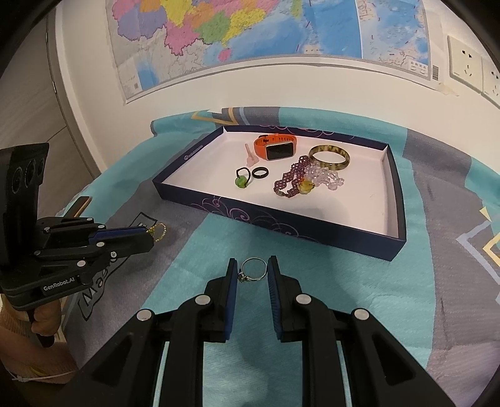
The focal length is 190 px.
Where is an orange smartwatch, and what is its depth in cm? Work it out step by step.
Location: (277, 146)
Endpoints: (254, 149), (296, 144)
Size in the image = sqrt((296 - 254)^2 + (149 - 144)^2) = 42 px
True size: about 6.2 cm
Distance from the camera = focal length * true size / size in the image = 190 * 6.2 / 42 = 28.0 cm
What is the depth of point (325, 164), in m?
0.232
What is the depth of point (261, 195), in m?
0.222
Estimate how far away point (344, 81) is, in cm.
24.9
